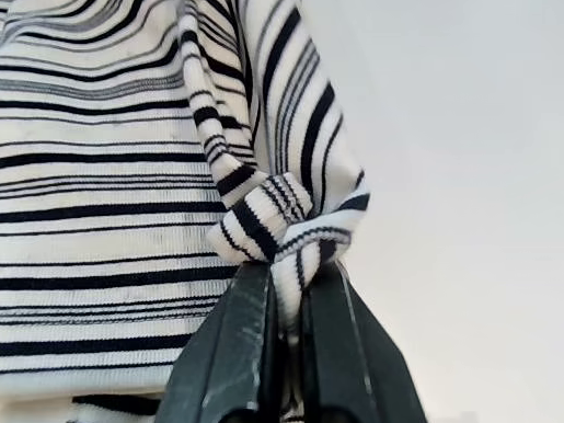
<question>Could you figure out which of point column 268, row 276 and point column 58, row 47 is farther away?</question>
<answer>Point column 58, row 47.</answer>
<question>Could you figure out which of point column 226, row 349 and point column 48, row 277 is farther away?</question>
<answer>Point column 48, row 277.</answer>
<question>Could you figure out which of point column 82, row 415 and point column 173, row 152 is farther away?</question>
<answer>Point column 173, row 152.</answer>
<question>What is the depth value of point column 104, row 413? In mm, please.</question>
<answer>About 87 mm.</answer>
<question>If you measured straight from point column 173, row 152 to point column 104, row 413 with a ruler, what would you get? In mm, please.</question>
<answer>About 86 mm.</answer>
<question>Please give distance of point column 48, row 277 from point column 58, row 47. In mm, please.</question>
<answer>About 113 mm.</answer>
